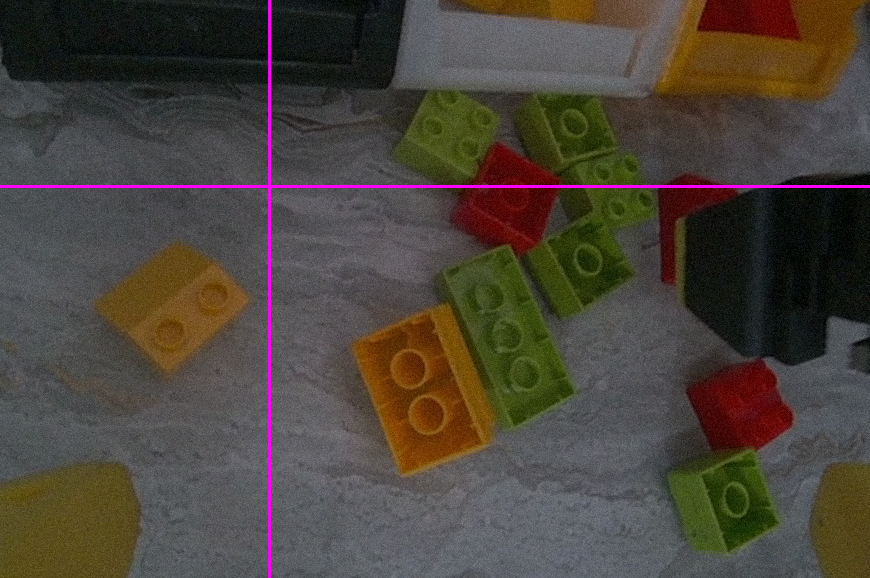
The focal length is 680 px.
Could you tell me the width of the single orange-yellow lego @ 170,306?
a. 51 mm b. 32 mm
b
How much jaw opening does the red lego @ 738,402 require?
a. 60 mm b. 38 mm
b
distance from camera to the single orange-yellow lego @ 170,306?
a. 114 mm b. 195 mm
b
